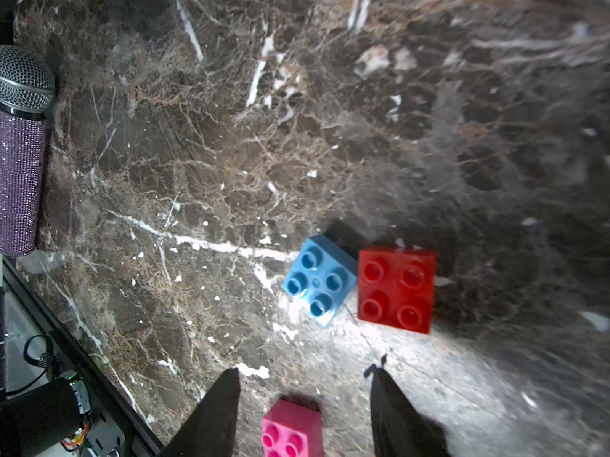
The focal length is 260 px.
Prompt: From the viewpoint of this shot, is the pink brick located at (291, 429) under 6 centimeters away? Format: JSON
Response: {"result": false}

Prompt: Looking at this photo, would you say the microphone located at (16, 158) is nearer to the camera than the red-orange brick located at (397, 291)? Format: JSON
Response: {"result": false}

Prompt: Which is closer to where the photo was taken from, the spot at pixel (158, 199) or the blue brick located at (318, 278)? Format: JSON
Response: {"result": "blue brick located at (318, 278)"}

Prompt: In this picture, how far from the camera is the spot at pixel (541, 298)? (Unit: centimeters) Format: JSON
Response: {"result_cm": 10.5}

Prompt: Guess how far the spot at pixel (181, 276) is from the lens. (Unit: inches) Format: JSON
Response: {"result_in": 8.3}

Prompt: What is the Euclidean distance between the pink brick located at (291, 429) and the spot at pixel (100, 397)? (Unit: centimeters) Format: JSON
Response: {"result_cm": 27.0}

